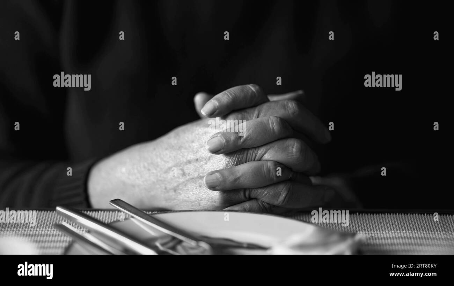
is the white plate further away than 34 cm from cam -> Yep
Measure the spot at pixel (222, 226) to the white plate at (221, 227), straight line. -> Roughly 0.1 cm in a straight line.
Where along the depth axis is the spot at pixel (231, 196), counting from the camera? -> Its depth is about 70.9 cm.
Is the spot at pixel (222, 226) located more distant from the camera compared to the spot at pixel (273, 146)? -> Nope
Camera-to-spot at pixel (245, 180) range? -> Around 68.9 cm.
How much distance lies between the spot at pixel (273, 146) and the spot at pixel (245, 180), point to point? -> I get 6.3 cm.
